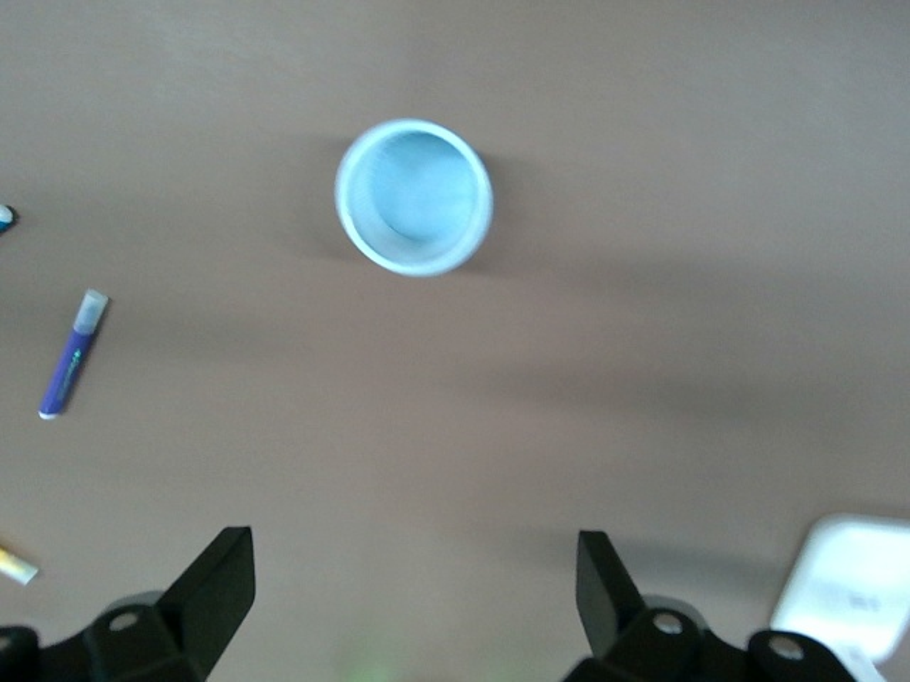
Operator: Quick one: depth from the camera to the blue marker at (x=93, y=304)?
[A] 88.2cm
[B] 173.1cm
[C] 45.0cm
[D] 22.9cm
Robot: [C] 45.0cm
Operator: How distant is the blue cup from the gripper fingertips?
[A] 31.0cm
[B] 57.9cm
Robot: [A] 31.0cm
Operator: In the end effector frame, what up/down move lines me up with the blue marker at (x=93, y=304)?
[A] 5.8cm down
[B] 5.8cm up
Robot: [B] 5.8cm up
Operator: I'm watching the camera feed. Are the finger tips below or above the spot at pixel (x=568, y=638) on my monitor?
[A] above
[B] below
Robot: [A] above
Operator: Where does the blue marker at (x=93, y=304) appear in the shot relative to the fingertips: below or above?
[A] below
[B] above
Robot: [B] above
